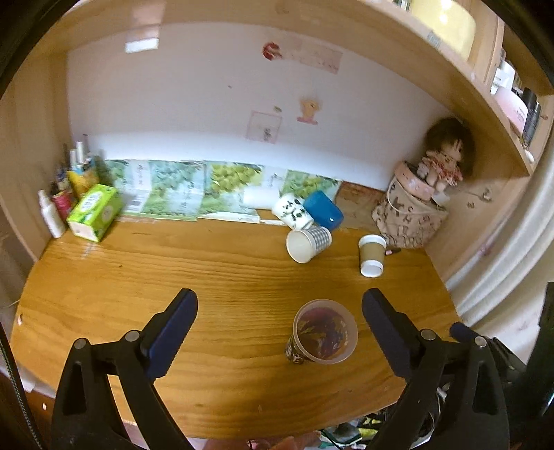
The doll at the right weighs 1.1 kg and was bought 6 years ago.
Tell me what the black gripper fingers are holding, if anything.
The gripper fingers are open and aren't holding anything.
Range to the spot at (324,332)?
about 304mm
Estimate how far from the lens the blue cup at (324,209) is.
about 527mm
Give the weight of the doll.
1.1 kg
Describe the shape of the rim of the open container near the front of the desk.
Round
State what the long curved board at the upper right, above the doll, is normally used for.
It is a shelf, used for keeping things on.
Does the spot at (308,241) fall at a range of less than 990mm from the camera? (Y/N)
Y
